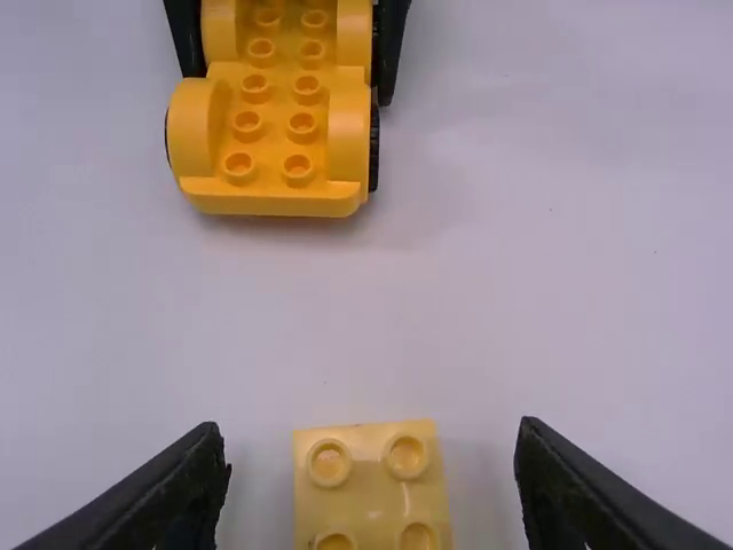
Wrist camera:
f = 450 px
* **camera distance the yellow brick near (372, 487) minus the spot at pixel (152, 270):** -4.2 cm
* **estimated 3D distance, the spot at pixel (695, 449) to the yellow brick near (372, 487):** 9.4 cm
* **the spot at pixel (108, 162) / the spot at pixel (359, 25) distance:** 9.6 cm
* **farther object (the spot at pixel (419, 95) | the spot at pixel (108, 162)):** the spot at pixel (419, 95)
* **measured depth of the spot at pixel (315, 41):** 15.0 cm
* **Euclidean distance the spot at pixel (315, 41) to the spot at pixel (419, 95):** 4.8 cm
